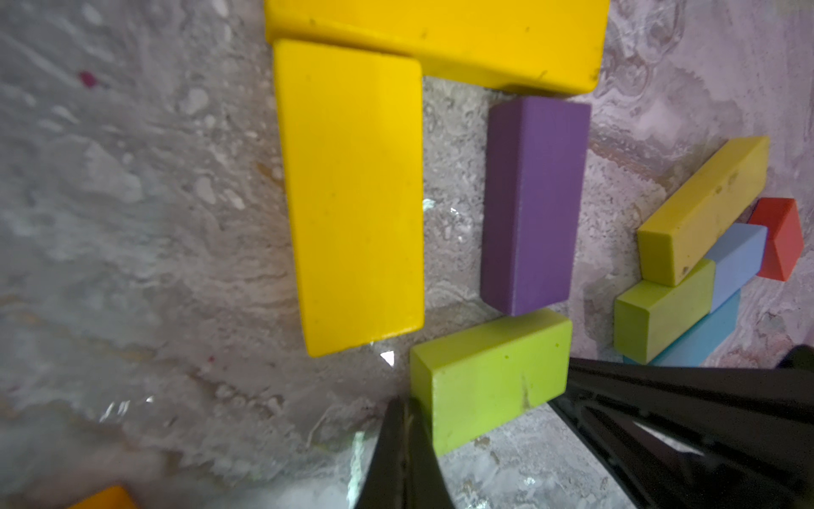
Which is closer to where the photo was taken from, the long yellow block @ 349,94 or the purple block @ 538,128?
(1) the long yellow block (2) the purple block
(1)
